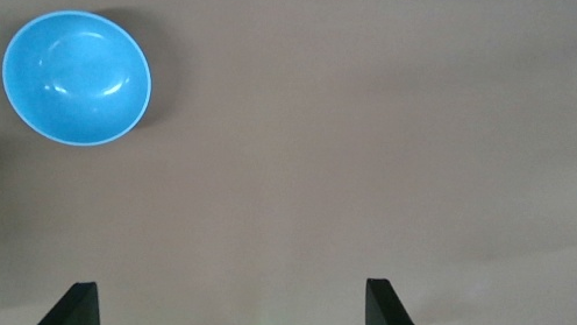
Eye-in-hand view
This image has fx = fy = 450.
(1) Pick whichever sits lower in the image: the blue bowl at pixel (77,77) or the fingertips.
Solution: the fingertips
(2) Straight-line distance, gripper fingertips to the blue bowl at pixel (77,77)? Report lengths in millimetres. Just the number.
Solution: 375
